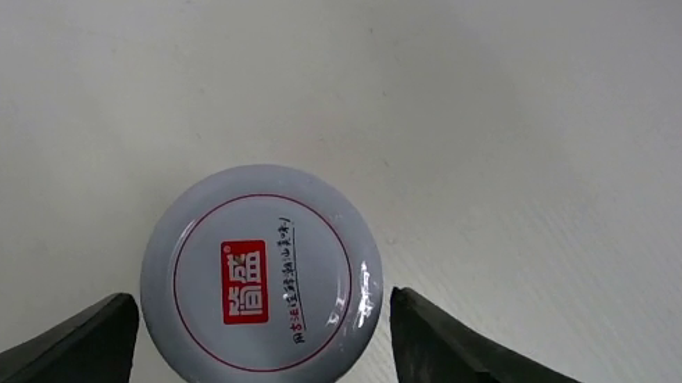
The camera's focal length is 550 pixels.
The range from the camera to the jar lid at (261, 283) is 5 inches.
